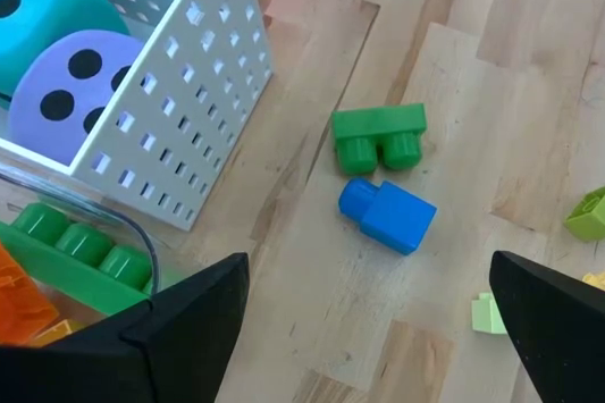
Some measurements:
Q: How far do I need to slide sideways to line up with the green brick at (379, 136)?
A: 1.6 centimetres right.
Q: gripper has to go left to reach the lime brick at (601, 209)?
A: No.
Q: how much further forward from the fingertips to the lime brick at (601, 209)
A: 12.2 centimetres.
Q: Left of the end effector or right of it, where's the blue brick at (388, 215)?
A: Right.
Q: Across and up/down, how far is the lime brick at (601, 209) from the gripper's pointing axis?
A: 15.7 centimetres right, 2.9 centimetres down.
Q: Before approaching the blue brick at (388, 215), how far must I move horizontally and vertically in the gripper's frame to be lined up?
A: 2.0 centimetres right, 3.1 centimetres down.
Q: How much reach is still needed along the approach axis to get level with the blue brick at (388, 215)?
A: 11.7 centimetres.
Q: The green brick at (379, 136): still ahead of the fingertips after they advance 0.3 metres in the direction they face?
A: No.
